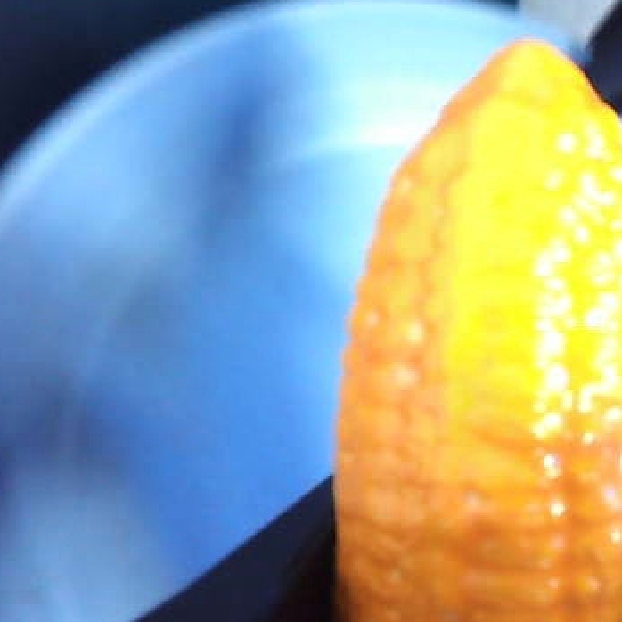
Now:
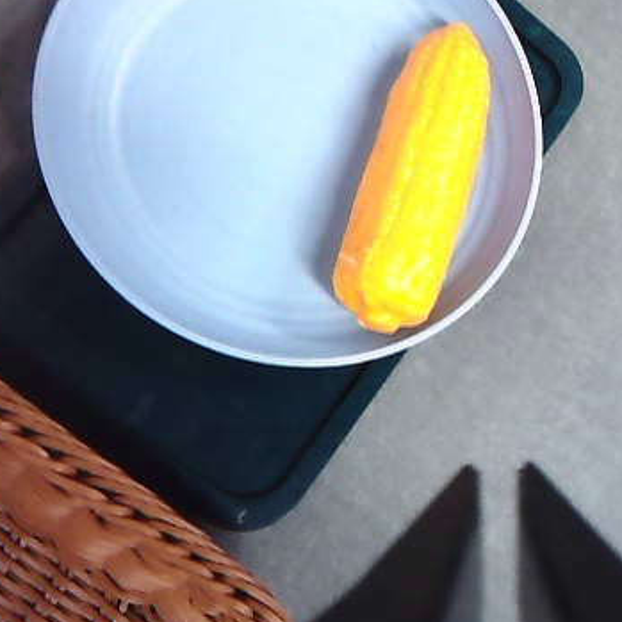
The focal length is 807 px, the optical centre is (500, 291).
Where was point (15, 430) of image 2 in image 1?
out of view
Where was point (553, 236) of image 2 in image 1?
hidden
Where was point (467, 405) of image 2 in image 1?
hidden
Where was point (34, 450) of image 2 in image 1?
out of view
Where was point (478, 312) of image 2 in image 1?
hidden
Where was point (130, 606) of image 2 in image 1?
out of view
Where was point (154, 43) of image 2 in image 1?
out of view
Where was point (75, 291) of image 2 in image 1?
out of view
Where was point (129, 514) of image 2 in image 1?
out of view
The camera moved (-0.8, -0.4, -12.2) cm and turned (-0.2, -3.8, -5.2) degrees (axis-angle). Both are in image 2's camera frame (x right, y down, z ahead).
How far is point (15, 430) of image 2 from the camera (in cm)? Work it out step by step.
Same point in image 1: out of view, so can't triangulate
Depth by eye ≈ 25.7 cm
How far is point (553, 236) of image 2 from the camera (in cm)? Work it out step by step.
Same point in image 1: hidden, so can't triangulate
Depth by eye ≈ 39.2 cm
